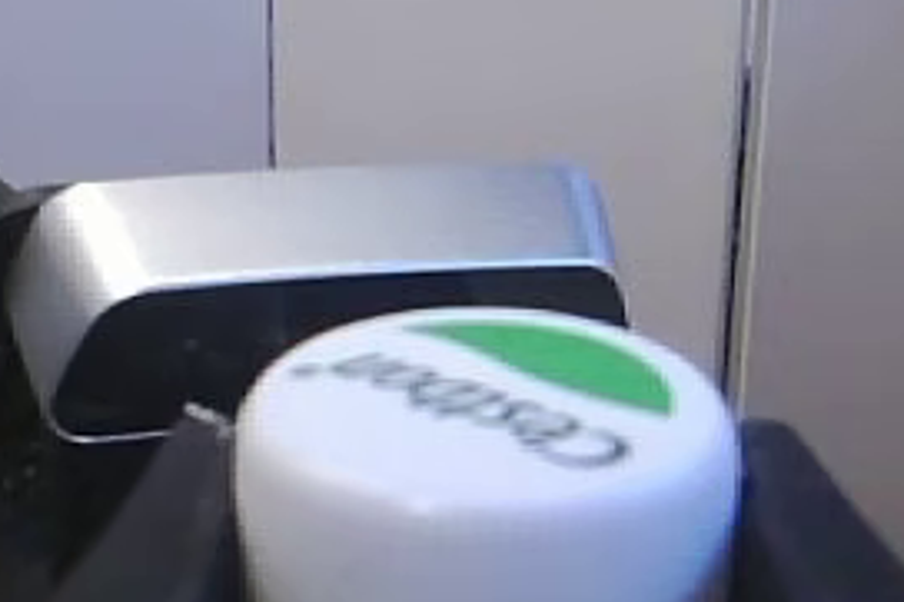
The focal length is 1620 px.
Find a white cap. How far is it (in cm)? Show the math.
Pixel: (486, 493)
Edge pixels: (244, 540), (726, 540)
Apparent size = 726 − 244 = 482 px
Actual size ≈ 2.9 cm
Depth = focal length × actual size / apparent size = 1620 × 2.9 / 482 = 9.7 cm
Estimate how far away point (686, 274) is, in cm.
143.4
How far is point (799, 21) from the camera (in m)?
1.37
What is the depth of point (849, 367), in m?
1.48
